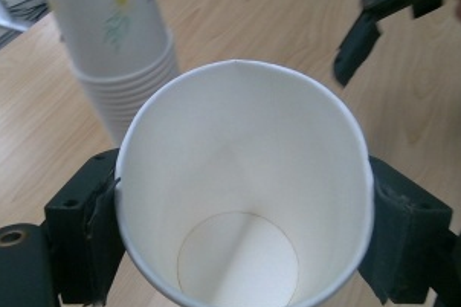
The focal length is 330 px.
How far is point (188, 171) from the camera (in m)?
0.13
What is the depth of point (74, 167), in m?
0.30
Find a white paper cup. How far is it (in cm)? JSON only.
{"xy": [245, 197], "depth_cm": 15.3}
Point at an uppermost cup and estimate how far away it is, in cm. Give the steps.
Pixel: (112, 26)
Opposite edges: (63, 35), (168, 35)
Size in the image = 168 - 63 = 105 px
Real size ≈ 6.5 cm
Distance from the camera = focal length · real size / size in the image = 330 · 6.5 / 105 = 20.4 cm
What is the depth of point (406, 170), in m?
0.26
